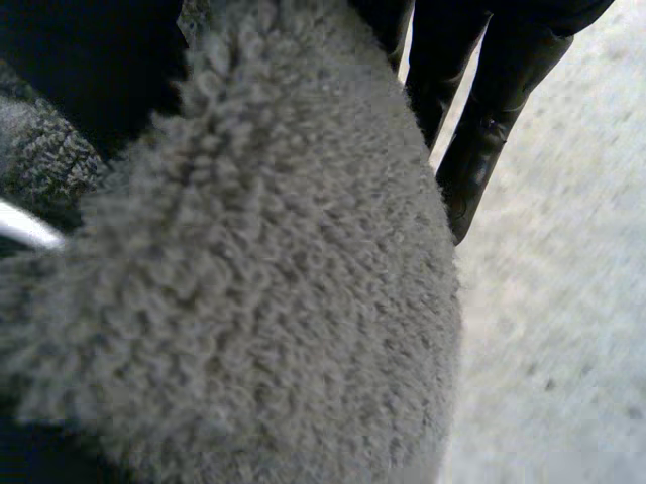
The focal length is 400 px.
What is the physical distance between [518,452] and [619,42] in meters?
0.54

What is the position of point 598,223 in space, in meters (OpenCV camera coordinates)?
(0.323, -0.018, 0.457)

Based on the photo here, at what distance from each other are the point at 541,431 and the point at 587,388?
0.07 meters

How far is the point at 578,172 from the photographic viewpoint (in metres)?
0.48

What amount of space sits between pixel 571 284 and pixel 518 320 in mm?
71

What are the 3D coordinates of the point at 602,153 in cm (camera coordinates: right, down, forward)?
(34.7, -10.5, 48.4)

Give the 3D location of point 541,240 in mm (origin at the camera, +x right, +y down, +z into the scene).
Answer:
(263, 2, 469)

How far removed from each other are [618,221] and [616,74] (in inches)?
8.25

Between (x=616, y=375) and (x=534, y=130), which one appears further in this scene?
(x=534, y=130)

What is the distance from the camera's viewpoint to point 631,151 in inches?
18.67

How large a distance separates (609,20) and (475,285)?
0.42 m

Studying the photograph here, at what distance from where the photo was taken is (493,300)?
46.1cm

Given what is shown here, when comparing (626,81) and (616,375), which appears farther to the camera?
(626,81)

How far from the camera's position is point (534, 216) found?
0.48 metres

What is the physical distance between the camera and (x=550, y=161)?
1.635 feet

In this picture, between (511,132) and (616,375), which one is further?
(511,132)

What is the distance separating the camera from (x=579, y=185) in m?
0.48

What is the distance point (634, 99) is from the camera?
49.5cm

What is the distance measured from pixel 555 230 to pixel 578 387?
0.576 ft

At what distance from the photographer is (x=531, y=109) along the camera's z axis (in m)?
0.53

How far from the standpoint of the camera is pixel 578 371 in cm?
41.2
